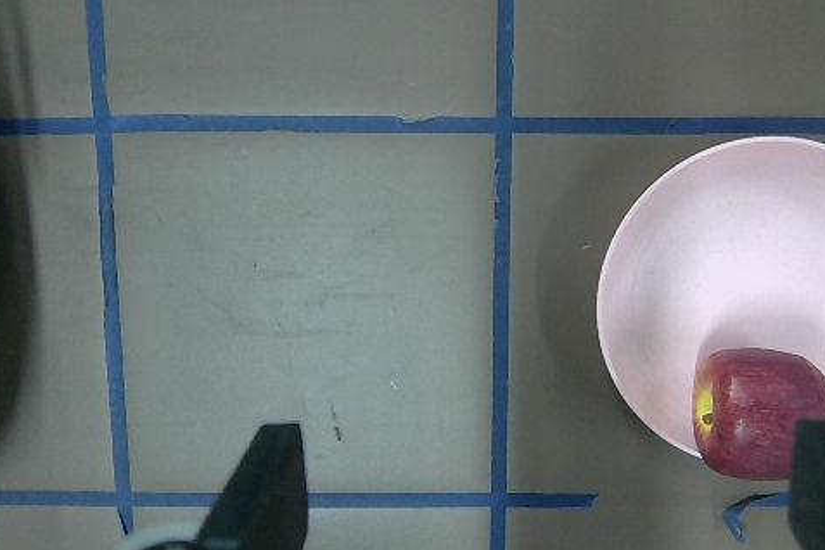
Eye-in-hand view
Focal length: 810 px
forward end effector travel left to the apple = 25.7 centimetres
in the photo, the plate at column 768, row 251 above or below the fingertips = Above
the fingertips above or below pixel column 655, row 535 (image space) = Above
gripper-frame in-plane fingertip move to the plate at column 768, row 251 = Right 15.1 centimetres and down 3.4 centimetres
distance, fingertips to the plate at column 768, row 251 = 37.1 centimetres
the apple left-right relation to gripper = Right
